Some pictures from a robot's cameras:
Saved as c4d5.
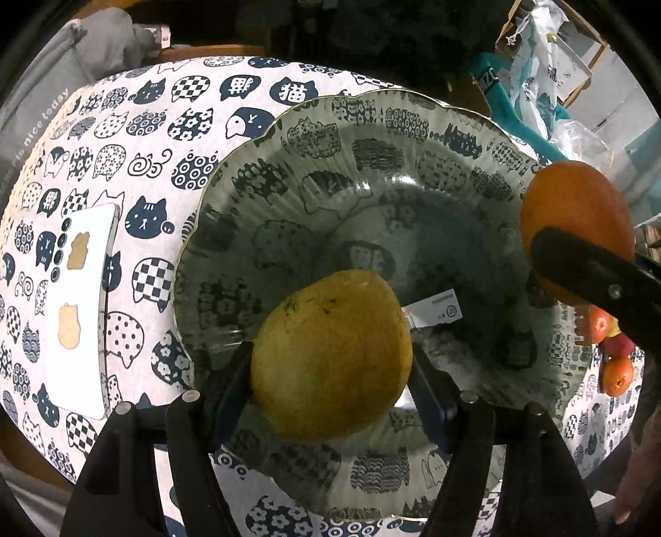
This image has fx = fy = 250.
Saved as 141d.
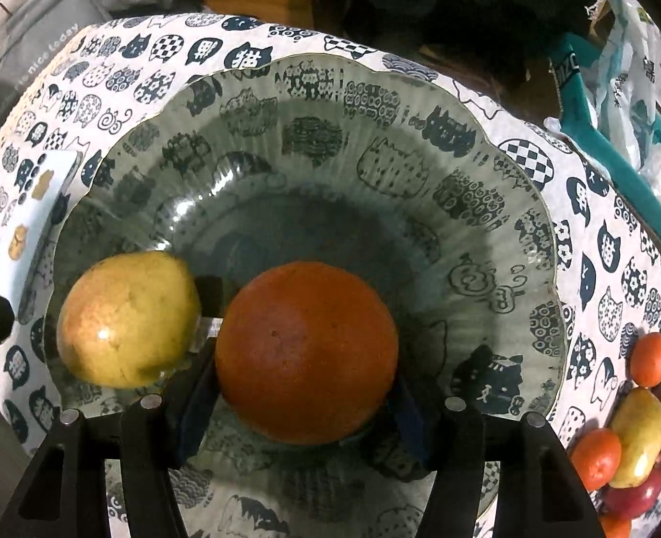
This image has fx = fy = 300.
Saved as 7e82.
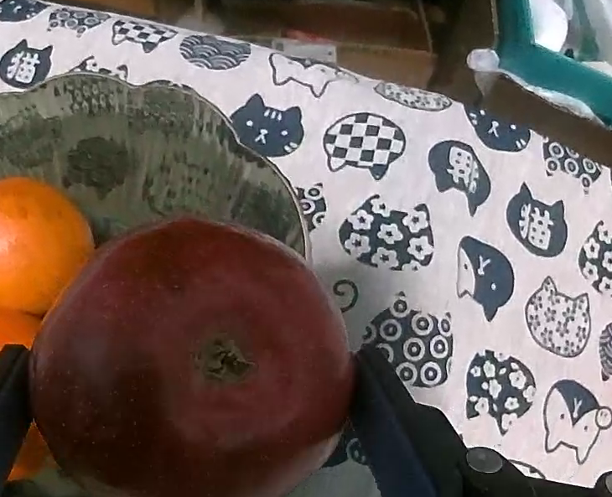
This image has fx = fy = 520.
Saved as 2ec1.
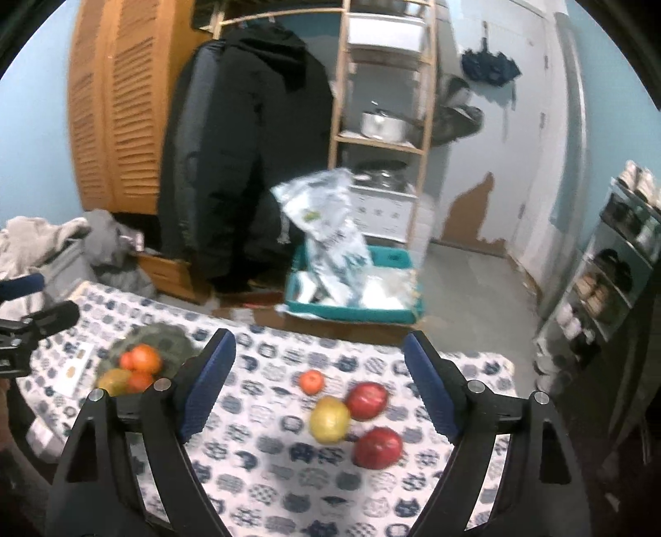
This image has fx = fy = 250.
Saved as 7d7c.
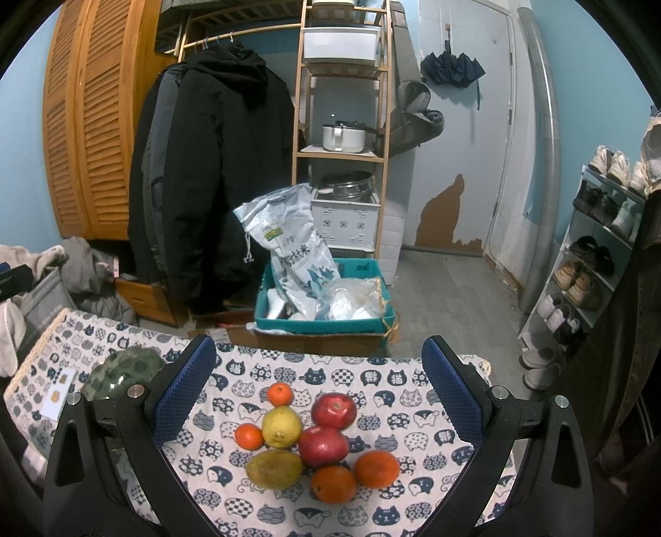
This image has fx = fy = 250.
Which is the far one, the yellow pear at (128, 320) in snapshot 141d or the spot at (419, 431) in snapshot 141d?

The yellow pear at (128, 320) in snapshot 141d is more distant.

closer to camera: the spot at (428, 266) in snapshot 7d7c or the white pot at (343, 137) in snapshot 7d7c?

The white pot at (343, 137) in snapshot 7d7c.

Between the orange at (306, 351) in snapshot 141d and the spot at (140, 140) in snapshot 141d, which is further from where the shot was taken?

The spot at (140, 140) in snapshot 141d, by depth.

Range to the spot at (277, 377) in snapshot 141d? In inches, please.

Maybe 3 in.

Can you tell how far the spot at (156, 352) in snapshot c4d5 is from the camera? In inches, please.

Roughly 5 in from the viewpoint.

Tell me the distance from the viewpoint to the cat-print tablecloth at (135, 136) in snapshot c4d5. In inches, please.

6 in, roughly.

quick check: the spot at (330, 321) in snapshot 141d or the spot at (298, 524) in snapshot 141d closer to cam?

That's the spot at (330, 321) in snapshot 141d.

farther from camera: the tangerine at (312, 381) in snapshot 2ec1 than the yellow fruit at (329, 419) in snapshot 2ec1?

yes

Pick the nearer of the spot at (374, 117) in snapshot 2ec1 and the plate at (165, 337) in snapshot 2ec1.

The plate at (165, 337) in snapshot 2ec1.

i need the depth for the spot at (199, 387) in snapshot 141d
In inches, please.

Around 3 in.

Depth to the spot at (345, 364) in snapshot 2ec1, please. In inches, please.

Somewhere near 18 in.

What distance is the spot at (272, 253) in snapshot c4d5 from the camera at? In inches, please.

6 in, roughly.

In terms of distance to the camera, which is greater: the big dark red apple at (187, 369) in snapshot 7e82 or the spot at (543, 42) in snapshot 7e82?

The spot at (543, 42) in snapshot 7e82 is more distant.

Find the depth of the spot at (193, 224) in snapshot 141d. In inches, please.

7 in from the camera.

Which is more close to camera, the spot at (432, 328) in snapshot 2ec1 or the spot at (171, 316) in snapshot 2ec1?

The closer one is the spot at (171, 316) in snapshot 2ec1.

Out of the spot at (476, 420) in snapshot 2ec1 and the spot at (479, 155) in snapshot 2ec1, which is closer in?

The spot at (476, 420) in snapshot 2ec1, it seems.

